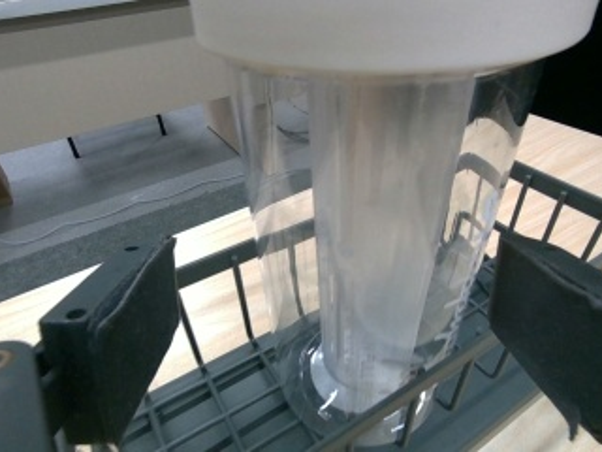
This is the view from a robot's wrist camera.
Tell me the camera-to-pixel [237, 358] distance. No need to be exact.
Around 21 cm.

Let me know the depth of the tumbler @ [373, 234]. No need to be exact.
Around 10 cm.

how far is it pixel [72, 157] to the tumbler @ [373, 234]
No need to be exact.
Around 215 cm.

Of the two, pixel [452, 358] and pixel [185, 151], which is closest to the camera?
Pixel [452, 358].

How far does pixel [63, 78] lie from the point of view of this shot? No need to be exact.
Around 126 cm.

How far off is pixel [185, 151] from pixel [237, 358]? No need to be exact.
Around 183 cm.

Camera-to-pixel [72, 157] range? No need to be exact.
Around 192 cm.

